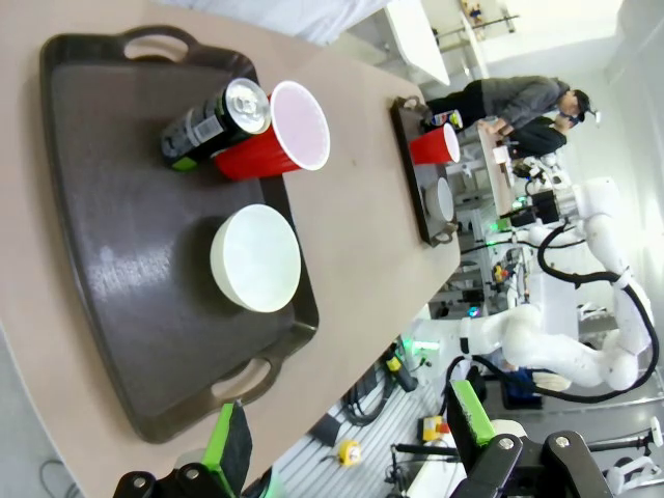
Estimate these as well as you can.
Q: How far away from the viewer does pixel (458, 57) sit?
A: I'd estimate 375.6cm.
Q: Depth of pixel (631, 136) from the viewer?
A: I'd estimate 337.2cm.
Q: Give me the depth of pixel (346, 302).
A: About 60.4cm.
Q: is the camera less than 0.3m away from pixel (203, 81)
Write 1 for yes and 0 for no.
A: 0
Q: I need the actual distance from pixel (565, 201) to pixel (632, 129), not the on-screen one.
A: Roughly 422.0cm.
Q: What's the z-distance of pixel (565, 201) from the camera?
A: 79.4cm.
